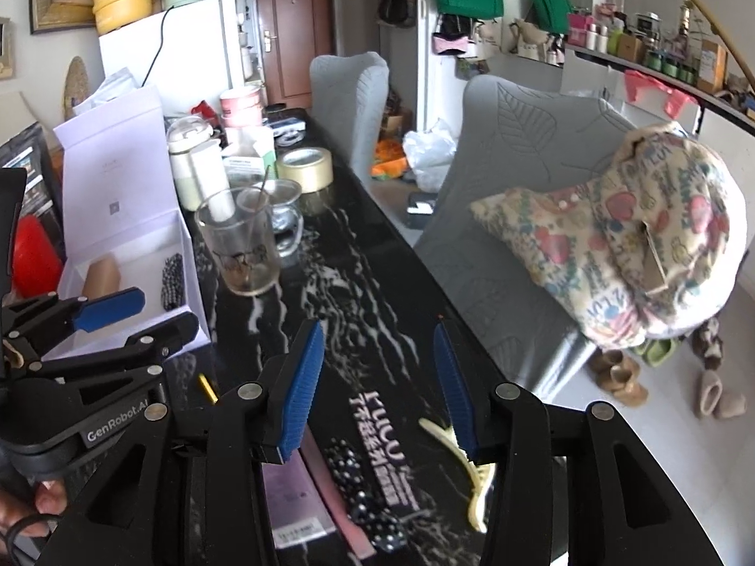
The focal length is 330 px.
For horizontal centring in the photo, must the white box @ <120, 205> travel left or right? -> right
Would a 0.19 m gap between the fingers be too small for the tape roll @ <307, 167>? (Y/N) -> N
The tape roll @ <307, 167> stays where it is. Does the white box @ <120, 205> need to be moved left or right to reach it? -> right
